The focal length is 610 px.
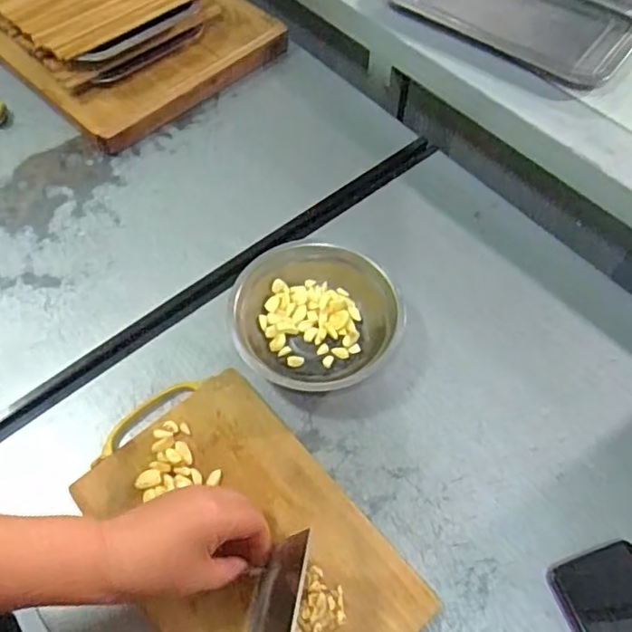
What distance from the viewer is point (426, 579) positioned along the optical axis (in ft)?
1.63

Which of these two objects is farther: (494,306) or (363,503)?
(494,306)

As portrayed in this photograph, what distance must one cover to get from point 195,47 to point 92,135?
186mm

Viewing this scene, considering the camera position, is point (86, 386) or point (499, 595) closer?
point (499, 595)

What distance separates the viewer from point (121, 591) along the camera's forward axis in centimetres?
39.6

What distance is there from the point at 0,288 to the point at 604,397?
2.067 feet

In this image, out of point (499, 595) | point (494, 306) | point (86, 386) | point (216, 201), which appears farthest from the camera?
point (216, 201)

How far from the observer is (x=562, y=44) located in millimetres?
774

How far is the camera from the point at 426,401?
58.8 cm

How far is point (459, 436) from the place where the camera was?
0.57 meters

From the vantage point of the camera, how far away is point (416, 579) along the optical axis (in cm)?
49.0

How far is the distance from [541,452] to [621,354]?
0.16 m

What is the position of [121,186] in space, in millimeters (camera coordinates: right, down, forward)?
(-231, -155, 721)

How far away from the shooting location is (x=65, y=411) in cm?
57.8

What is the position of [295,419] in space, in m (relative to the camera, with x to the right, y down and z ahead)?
(-0.019, 0.098, 0.570)

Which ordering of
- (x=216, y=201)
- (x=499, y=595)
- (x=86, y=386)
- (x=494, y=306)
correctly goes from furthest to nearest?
(x=216, y=201)
(x=494, y=306)
(x=86, y=386)
(x=499, y=595)

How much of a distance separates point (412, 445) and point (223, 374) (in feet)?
0.63

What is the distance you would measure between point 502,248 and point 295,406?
31.4cm

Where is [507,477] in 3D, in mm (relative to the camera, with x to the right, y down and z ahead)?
(173, 146, 548)

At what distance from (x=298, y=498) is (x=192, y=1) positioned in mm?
622

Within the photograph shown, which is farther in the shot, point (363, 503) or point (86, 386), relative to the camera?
point (86, 386)

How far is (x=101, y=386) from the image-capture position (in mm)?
590

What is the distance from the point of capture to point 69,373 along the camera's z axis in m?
0.60
